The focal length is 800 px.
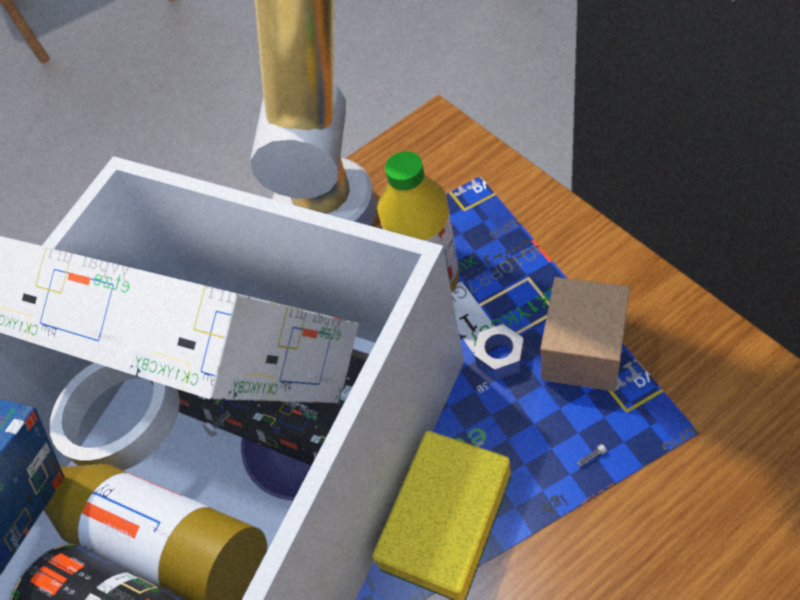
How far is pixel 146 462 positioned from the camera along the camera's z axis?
698 mm

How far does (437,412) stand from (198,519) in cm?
22.8

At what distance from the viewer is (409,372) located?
57.6cm

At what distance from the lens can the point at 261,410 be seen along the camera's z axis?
24.58 inches

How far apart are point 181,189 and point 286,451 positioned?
0.225 metres

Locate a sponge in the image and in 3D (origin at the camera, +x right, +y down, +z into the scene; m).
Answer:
[443,516], at (0.032, 0.161, 0.596)

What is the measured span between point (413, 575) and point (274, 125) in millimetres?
383

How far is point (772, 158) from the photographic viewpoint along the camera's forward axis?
0.872m

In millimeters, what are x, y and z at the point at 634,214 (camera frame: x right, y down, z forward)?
(338, -123, 1159)

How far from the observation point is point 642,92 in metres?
0.980

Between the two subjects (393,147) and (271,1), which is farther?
(393,147)

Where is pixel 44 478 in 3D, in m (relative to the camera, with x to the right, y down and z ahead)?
(-0.241, 0.121, 0.545)

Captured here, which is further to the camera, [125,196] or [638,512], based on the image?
[125,196]

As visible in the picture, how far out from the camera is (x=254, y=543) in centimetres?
52.7

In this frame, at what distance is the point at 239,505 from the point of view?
2.173ft

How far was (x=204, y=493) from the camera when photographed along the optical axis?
2.208 feet

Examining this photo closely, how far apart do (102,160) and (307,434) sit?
4.915 feet

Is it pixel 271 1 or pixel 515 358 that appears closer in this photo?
pixel 271 1
